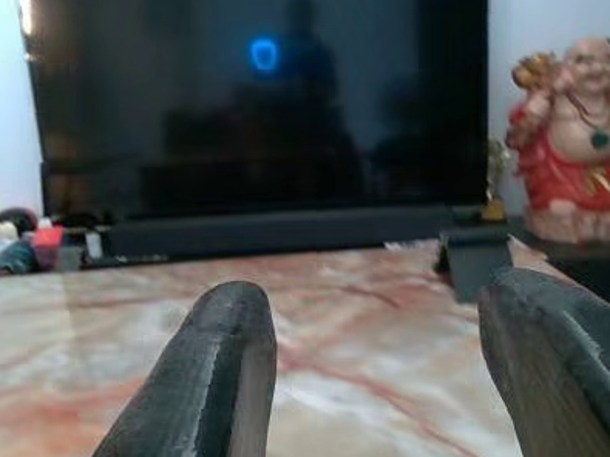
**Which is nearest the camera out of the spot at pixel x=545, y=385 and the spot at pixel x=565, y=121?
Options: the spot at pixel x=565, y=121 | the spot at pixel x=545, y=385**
the spot at pixel x=545, y=385

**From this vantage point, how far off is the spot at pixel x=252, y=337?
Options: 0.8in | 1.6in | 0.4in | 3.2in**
3.2in

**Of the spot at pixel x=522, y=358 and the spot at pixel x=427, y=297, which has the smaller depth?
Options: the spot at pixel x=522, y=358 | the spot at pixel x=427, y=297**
the spot at pixel x=522, y=358

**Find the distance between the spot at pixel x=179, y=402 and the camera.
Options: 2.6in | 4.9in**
2.6in

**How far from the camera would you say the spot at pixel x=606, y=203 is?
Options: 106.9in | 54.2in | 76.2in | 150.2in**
54.2in

